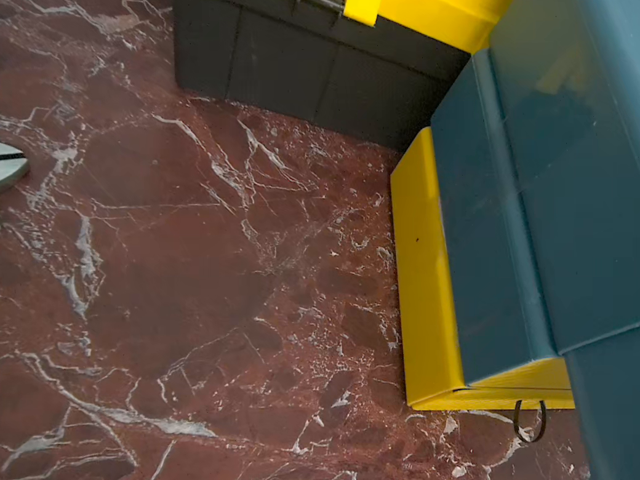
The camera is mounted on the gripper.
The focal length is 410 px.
Prompt: Camera distance of the surface at <556, 44>?
Response: Somewhere near 0.212 m.

Prompt: Does the gap between the lens and the surface at <346, 365> exceed 0.6 m? Yes or no?
Response: No.

Prompt: Which is farther out, the surface at <139, 36> or the surface at <220, 31>?
Response: I'd go with the surface at <139, 36>.

Prompt: What's the depth to the surface at <174, 216>?
Response: Approximately 0.324 m.

